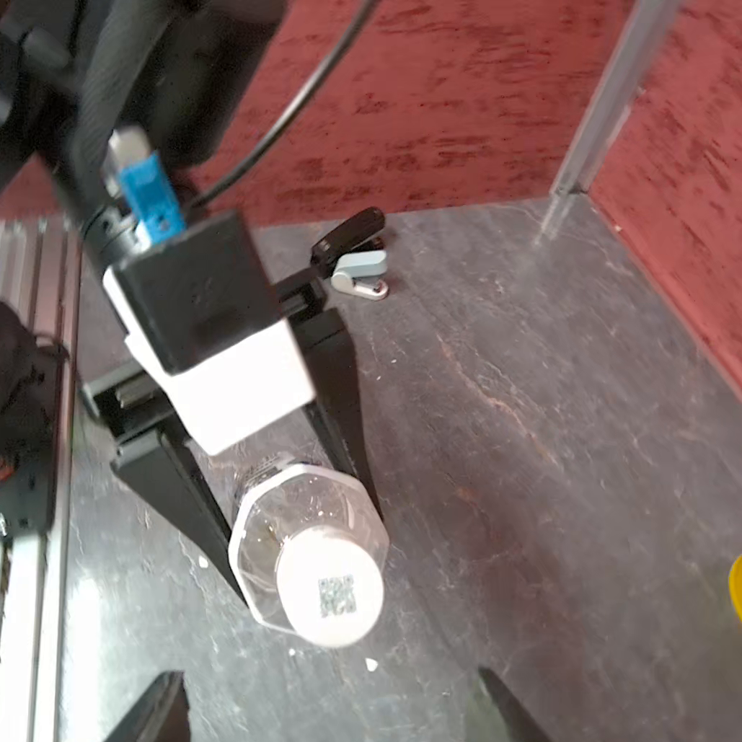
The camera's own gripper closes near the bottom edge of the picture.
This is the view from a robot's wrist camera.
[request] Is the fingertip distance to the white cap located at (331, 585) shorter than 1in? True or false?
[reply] false
